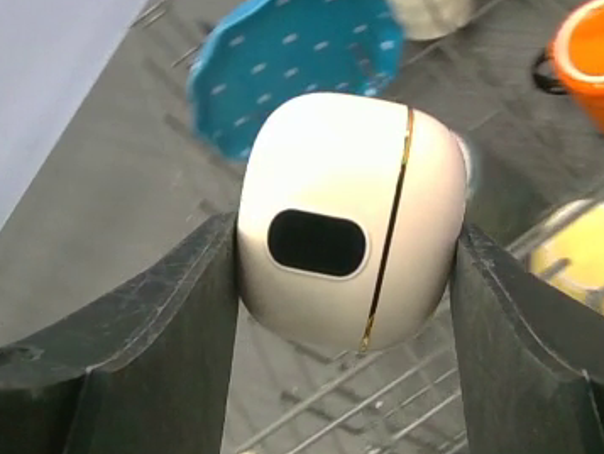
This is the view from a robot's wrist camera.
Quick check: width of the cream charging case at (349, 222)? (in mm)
42

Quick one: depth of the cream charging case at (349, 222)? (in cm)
12.5

